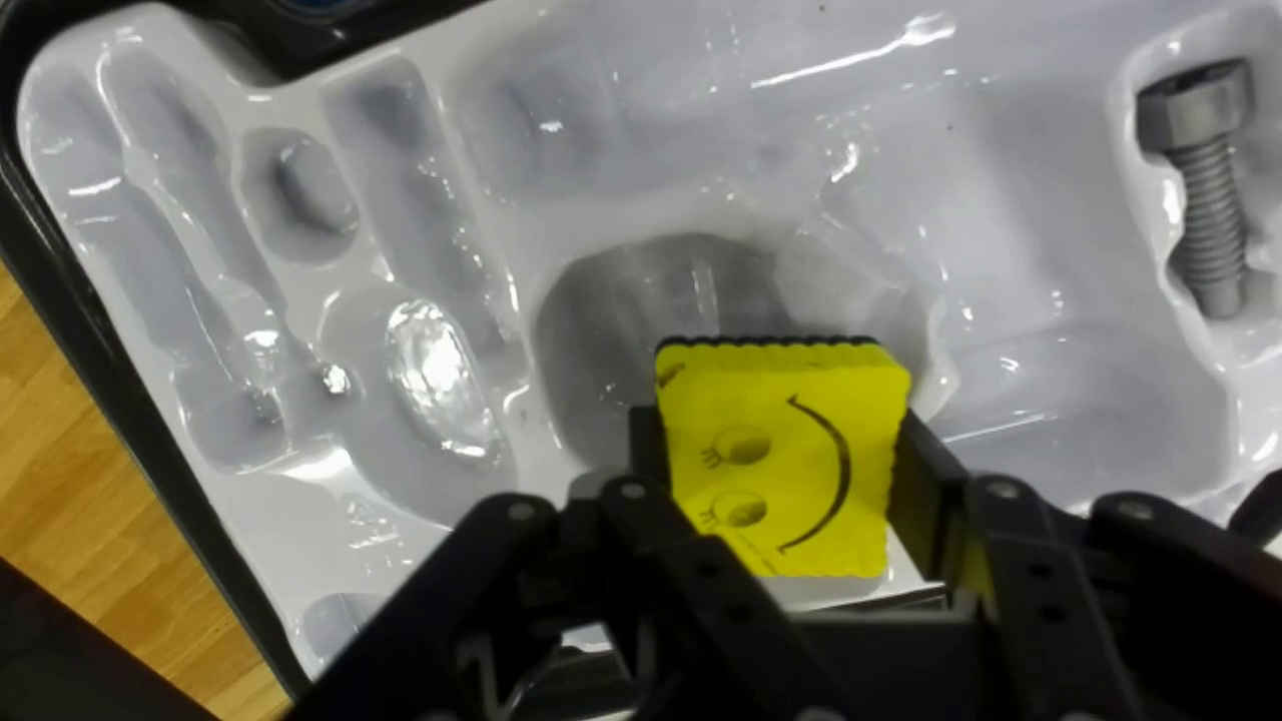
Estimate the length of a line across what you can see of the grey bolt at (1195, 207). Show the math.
Physical size ≈ 4.8 cm
Edge pixels: (1195, 67), (1195, 299)
Apparent size = 299 - 67 = 232 px
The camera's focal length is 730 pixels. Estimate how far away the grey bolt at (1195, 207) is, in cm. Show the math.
Distance = focal length * physical size / apparent size = 730 * 4.8 / 232 = 15.1 cm
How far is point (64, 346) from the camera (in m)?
0.172
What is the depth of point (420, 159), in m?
0.158
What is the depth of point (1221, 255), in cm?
15.1
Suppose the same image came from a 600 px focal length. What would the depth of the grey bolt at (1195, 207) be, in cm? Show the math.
Distance = focal length * physical size / apparent size = 600 * 4.8 / 232 = 12.4 cm
